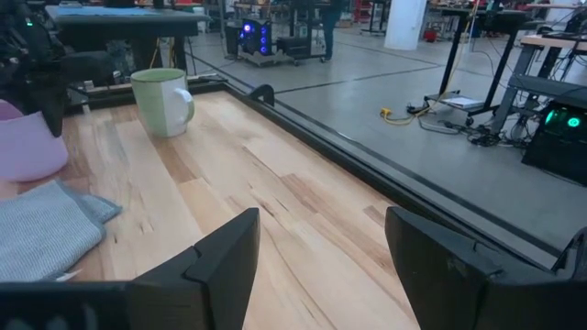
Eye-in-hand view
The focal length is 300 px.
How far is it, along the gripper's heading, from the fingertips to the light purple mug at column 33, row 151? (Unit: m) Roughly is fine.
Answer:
0.27 meters.
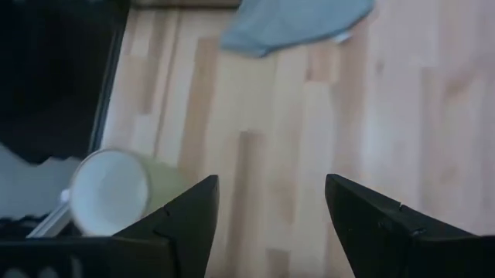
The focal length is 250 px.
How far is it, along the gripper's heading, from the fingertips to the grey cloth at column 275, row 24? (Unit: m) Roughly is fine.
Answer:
0.32 meters.
